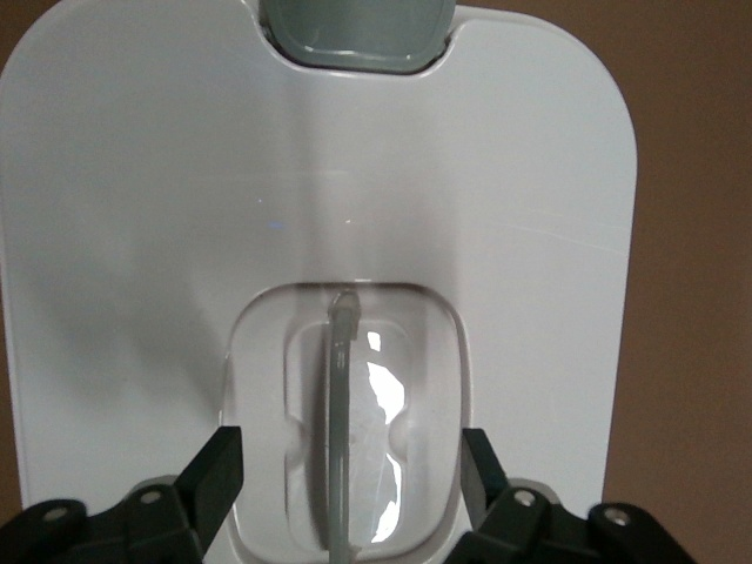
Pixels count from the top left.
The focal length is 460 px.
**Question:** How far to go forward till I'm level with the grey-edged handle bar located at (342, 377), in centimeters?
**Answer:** 0.9 cm in the pointing direction.

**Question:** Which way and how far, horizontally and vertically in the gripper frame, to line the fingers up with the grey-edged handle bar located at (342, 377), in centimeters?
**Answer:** Go 0.4 cm to the left and 2.8 cm up.

